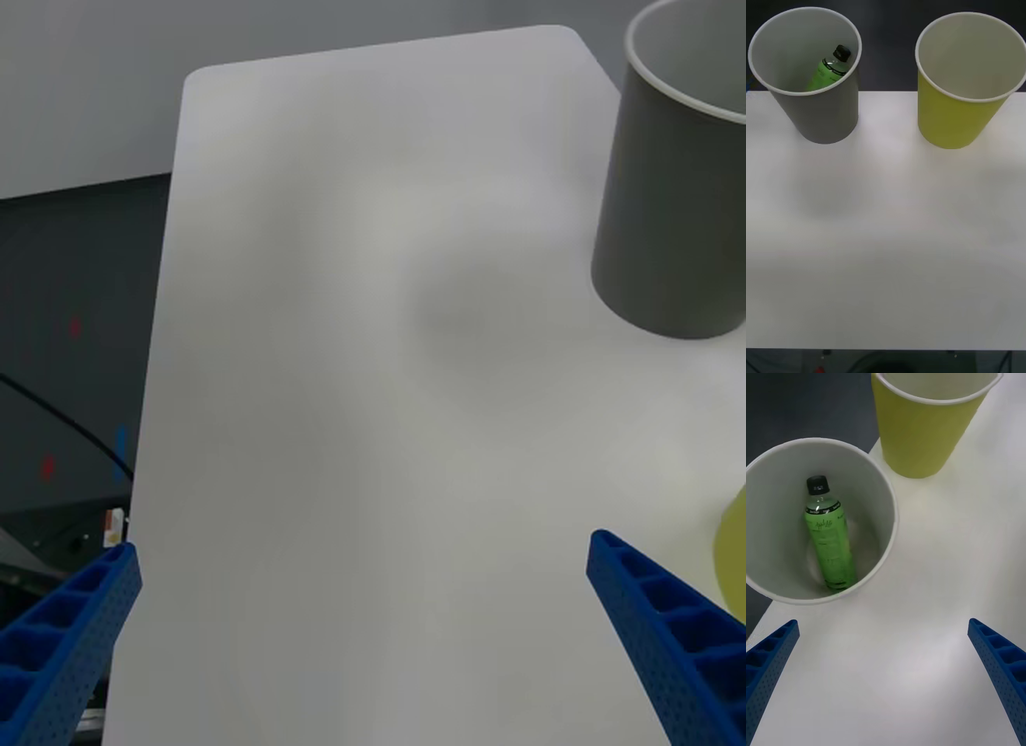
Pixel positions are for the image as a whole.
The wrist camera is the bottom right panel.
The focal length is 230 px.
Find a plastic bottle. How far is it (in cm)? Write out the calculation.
Position in the image: (829, 545)
Edges: (811, 538), (846, 528)
Span in the image = √((846 - 811)² + (538 - 528)²) = 36 px
Physical span ≈ 5.9 cm
Depth = focal length × physical span / span in the image = 230 × 5.9 / 36 = 37.7 cm
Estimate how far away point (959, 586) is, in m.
0.479
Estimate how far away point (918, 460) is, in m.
0.458
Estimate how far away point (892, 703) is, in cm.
43.2
